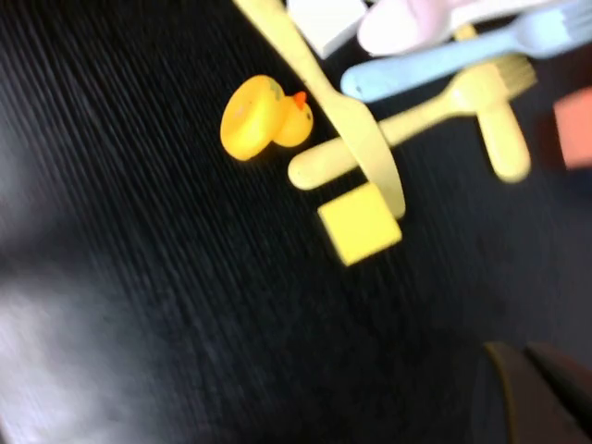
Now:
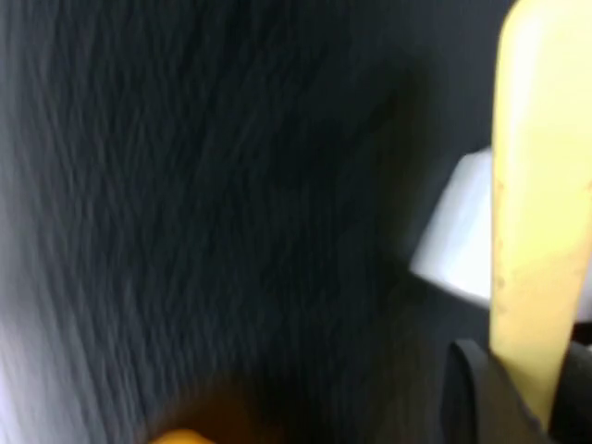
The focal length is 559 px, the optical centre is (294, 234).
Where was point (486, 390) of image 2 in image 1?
on the gripper
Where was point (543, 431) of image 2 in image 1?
on the gripper
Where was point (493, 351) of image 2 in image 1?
on the gripper
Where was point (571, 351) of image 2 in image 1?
on the gripper
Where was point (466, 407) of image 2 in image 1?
on the gripper
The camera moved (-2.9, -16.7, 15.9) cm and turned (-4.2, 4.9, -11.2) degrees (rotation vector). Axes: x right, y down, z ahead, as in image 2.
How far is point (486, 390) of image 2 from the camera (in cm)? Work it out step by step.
In image 1: it moves with the camera, so can't triangulate
Depth: about 9.3 cm
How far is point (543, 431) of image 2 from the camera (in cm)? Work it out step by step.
In image 1: it moves with the camera, so can't triangulate
Depth: about 8.3 cm
